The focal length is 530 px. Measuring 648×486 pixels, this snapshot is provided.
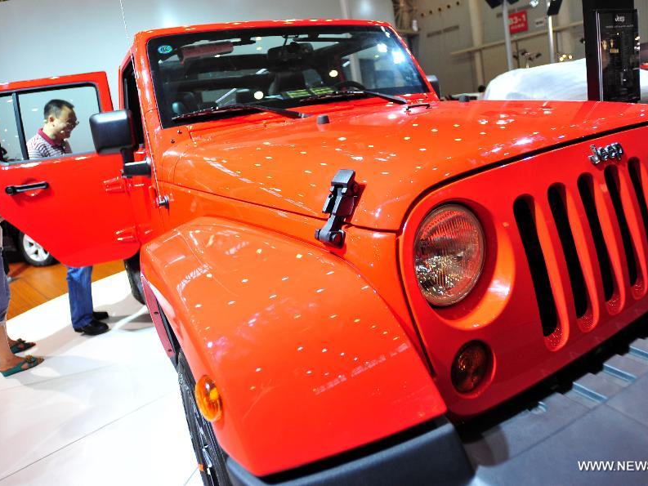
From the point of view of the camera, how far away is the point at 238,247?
1.36 m

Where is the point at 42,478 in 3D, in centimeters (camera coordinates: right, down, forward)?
(-121, 101, 229)

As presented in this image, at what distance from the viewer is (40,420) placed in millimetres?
2798

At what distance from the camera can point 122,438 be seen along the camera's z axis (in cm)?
247

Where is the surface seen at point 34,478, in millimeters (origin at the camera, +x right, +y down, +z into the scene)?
(-1246, 1015, 2300)

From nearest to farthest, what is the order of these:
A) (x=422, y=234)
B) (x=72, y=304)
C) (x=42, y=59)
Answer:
(x=422, y=234) < (x=72, y=304) < (x=42, y=59)

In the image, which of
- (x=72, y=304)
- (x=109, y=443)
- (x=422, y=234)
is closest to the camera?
(x=422, y=234)

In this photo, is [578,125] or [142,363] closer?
[578,125]

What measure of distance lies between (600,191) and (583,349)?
0.38 m

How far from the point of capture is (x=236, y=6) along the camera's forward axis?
7020 mm

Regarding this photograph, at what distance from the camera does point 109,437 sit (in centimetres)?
250

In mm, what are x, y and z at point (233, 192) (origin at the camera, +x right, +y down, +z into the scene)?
(-274, -154, 1603)

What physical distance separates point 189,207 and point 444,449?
1327mm

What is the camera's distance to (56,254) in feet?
11.7

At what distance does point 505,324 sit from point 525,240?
0.70 ft

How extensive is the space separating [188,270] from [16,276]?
247 inches

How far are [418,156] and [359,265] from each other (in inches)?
10.9

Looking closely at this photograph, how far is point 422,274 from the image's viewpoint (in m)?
1.09

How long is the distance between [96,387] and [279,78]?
2.01 m

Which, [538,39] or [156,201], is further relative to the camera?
[538,39]

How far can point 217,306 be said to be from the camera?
3.67 feet

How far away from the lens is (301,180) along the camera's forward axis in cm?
133

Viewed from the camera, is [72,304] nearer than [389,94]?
No
